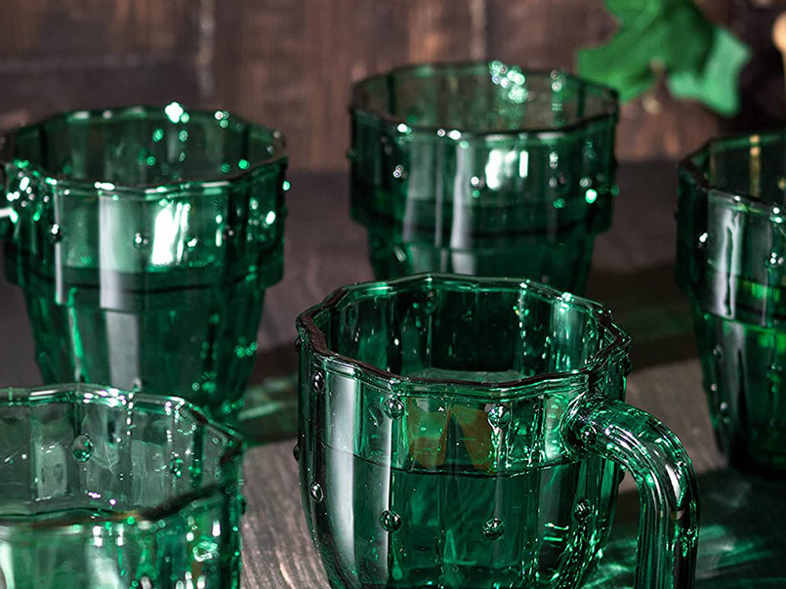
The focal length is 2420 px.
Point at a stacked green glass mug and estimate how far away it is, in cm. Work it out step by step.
Pixel: (482, 170)
Edge pixels: (349, 156), (614, 183)
Span in pixels = √((614 − 349)² + (183 − 156)²) = 266 px
Real span ≈ 8.8 cm
Distance = focal length × real span / span in pixels = 2420 × 8.8 / 266 = 80.1 cm
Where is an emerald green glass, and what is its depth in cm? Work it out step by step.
Pixel: (481, 456)
Edge pixels: (300, 341), (689, 585)
Span in pixels = √((689 − 300)² + (585 − 341)²) = 459 px
Real span ≈ 11.6 cm
Distance = focal length × real span / span in pixels = 2420 × 11.6 / 459 = 61.2 cm
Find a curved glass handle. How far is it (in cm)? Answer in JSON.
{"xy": [657, 513], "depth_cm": 58.8}
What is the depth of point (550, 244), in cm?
79.9
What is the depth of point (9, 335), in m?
0.860
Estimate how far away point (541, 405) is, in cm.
60.1
